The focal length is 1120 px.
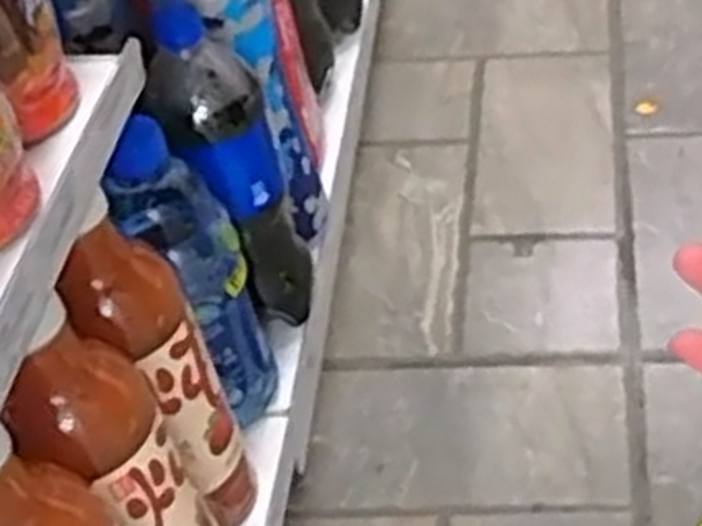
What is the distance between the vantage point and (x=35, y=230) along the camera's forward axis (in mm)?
508

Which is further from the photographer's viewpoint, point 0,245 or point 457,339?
point 457,339

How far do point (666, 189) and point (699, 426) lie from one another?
0.959ft

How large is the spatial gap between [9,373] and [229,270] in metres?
0.278

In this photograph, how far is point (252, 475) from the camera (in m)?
0.778

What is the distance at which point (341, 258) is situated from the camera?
1.071 m

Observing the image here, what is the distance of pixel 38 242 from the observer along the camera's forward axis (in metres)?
0.508

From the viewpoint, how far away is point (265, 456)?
804mm

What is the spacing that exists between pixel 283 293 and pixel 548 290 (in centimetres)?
26.6

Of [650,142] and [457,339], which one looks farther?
[650,142]

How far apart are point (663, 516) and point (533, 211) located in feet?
1.205

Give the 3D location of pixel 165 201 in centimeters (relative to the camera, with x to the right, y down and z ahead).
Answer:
(-11.1, -3.7, 71.1)

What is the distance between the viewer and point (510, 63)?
1249mm

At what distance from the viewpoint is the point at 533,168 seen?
1.125 m

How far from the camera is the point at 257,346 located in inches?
30.82

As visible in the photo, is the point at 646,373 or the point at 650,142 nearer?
the point at 646,373

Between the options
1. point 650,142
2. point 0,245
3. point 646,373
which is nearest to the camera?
point 0,245

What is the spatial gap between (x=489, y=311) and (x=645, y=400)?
17.5cm

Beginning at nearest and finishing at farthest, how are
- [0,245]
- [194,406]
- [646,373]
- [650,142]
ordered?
[0,245] < [194,406] < [646,373] < [650,142]

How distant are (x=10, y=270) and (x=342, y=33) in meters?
0.707

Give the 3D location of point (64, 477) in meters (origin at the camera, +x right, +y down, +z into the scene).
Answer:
(-0.135, 0.103, 0.557)

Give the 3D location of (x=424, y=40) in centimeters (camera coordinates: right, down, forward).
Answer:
(8.8, -25.7, 132.1)

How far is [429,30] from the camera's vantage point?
133.3 centimetres
